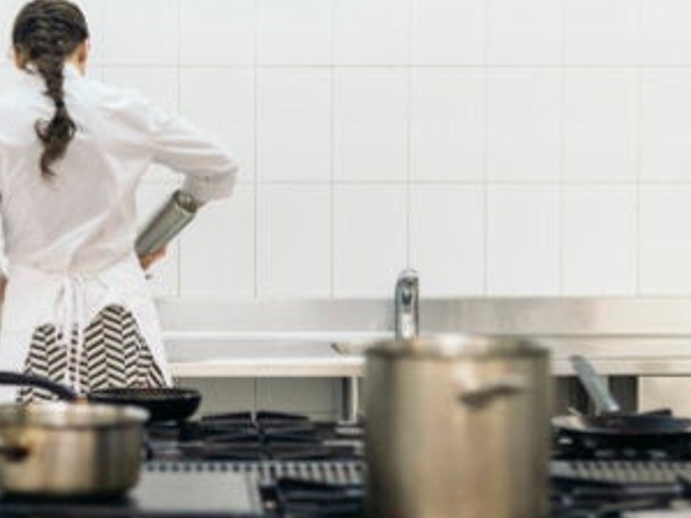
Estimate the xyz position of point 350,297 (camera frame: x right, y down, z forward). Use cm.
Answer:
(1, 10, 430)

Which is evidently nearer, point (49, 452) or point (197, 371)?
point (49, 452)

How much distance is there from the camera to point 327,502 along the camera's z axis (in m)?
1.56

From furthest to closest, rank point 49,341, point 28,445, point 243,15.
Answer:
point 243,15
point 49,341
point 28,445

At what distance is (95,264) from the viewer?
3.21 metres

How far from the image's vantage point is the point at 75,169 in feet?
10.3

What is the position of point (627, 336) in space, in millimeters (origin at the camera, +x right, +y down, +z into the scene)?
(730, 201, 4353)

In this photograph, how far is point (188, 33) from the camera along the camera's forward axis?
166 inches

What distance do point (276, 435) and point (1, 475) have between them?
1.89 feet

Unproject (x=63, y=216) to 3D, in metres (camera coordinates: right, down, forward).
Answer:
(-0.54, -0.08, 3.17)

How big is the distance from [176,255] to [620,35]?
1291 millimetres

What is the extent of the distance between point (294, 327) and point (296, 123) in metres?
0.52

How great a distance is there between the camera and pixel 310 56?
426 centimetres

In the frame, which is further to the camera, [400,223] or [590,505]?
[400,223]

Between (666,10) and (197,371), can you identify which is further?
(666,10)

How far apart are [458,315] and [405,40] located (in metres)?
0.73

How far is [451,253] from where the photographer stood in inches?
171

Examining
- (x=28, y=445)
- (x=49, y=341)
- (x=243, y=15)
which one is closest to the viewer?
(x=28, y=445)

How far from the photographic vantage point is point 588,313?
4.35 meters

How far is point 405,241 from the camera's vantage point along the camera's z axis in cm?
432

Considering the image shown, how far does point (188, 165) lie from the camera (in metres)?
3.34

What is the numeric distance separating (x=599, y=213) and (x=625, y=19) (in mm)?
510

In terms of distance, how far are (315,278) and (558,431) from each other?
223 centimetres
